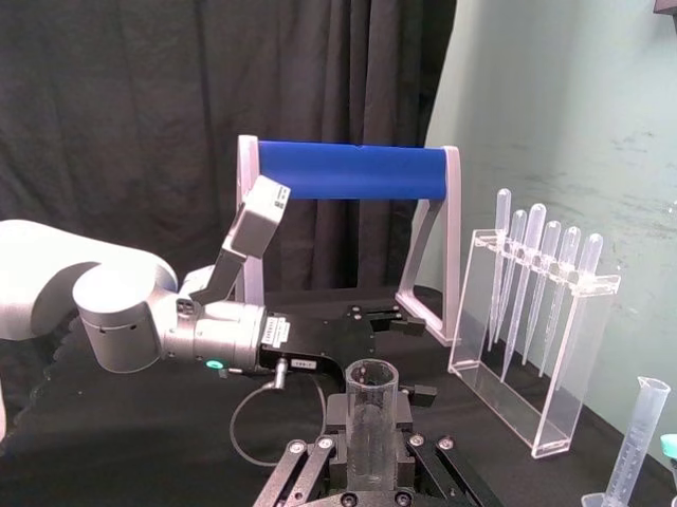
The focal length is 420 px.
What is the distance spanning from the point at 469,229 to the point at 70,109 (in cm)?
112.0

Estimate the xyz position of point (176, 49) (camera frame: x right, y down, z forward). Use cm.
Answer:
(-42.1, -53.5, 104.5)

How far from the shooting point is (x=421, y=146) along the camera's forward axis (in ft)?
3.670

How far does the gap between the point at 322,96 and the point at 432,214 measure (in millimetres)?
531

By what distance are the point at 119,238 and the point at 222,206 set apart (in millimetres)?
322

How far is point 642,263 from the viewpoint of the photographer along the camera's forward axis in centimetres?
68.7

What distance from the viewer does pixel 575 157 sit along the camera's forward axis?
80.6 centimetres

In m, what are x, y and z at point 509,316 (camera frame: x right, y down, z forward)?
(0.220, 0.074, 0.549)

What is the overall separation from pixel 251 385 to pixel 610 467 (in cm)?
38.3

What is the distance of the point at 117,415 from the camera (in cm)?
43.2

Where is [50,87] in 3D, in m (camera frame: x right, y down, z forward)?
(-0.759, -0.450, 1.070)

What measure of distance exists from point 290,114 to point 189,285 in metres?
0.827

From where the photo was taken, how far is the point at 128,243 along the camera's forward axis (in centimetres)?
120.2

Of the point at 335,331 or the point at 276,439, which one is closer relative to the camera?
the point at 335,331

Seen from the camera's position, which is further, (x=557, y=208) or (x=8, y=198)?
(x=8, y=198)

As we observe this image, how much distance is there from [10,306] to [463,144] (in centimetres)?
109.8

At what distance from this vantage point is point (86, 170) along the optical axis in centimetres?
113.7

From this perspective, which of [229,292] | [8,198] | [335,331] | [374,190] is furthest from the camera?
[8,198]

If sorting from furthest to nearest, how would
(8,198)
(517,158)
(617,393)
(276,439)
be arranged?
1. (8,198)
2. (517,158)
3. (617,393)
4. (276,439)

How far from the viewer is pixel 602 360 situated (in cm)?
76.7

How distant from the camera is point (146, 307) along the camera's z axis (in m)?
0.338

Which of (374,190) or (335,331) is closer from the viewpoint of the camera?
(335,331)

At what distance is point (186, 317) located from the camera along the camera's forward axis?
33.8 centimetres
